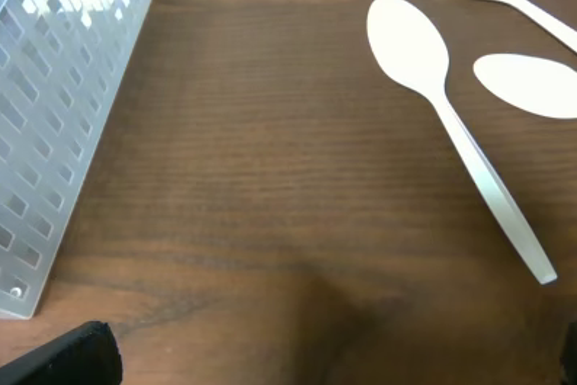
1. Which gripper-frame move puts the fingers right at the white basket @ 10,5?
Left 122 millimeters, then up 60 millimeters, then forward 117 millimeters
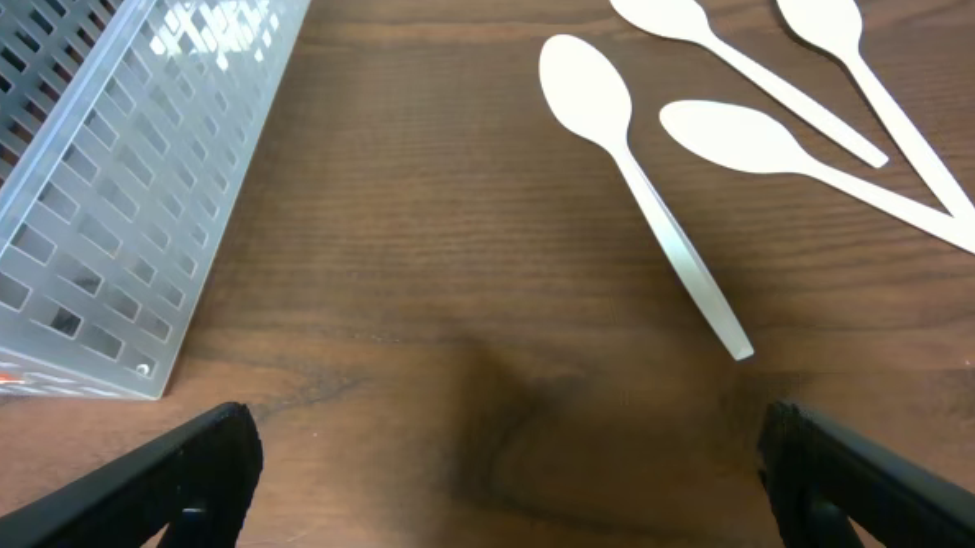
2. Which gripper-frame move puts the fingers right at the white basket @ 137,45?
Left 122 millimeters, then up 60 millimeters, then forward 117 millimeters
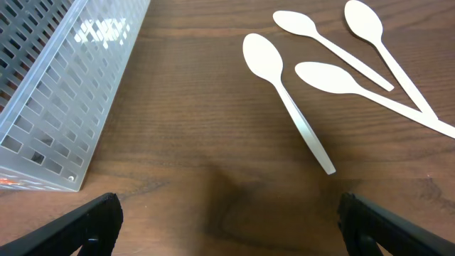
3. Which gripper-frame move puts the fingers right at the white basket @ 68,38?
Left 122 millimeters, then up 60 millimeters, then forward 116 millimeters
